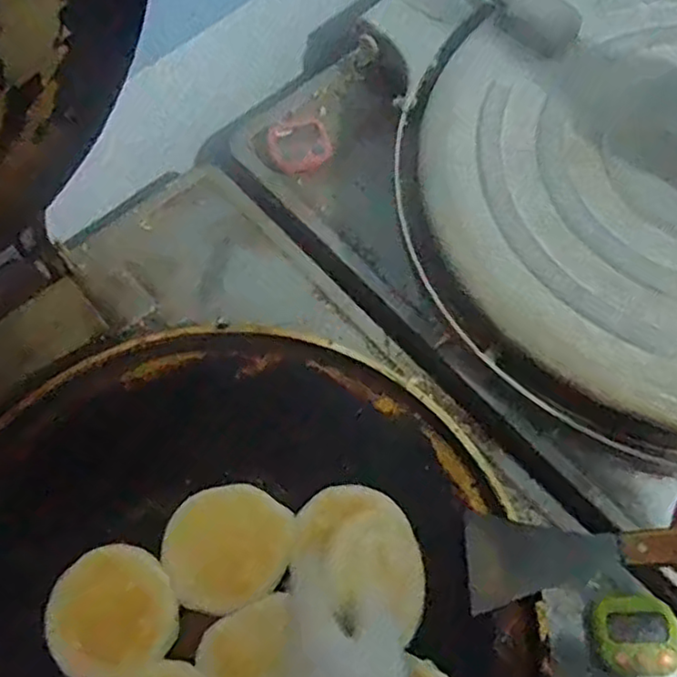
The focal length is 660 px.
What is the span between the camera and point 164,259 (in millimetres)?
756

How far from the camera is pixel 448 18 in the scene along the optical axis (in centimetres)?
76.8

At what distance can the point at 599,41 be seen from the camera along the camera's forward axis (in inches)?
28.20

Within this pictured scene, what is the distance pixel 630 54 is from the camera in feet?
2.331

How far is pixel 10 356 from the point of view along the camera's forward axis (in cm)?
66.0

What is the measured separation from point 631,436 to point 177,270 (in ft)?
1.638

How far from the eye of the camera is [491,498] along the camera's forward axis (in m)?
0.593

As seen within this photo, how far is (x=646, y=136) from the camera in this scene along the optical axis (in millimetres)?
668

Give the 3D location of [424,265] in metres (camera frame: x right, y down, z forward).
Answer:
(0.084, -0.071, 0.640)

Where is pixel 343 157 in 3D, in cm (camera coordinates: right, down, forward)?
(0.6, -21.3, 77.5)

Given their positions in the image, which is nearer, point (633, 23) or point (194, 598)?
point (194, 598)

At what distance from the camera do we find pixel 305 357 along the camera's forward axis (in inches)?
25.75

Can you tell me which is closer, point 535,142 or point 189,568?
point 189,568

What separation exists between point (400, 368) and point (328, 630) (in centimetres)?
30.4

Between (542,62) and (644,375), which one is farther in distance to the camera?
(542,62)

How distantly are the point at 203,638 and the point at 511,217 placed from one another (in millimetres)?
470

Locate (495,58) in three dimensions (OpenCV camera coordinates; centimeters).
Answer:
(16.7, -29.8, 70.2)

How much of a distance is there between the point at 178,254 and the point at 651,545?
1.830 ft

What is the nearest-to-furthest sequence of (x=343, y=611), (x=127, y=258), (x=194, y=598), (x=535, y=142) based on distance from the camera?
(x=343, y=611) < (x=194, y=598) < (x=535, y=142) < (x=127, y=258)

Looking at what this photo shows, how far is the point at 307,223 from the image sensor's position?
763mm

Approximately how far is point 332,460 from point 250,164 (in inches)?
14.99

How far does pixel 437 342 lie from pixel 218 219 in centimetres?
29.6

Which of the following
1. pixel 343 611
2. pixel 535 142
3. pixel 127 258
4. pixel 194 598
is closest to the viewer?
pixel 343 611
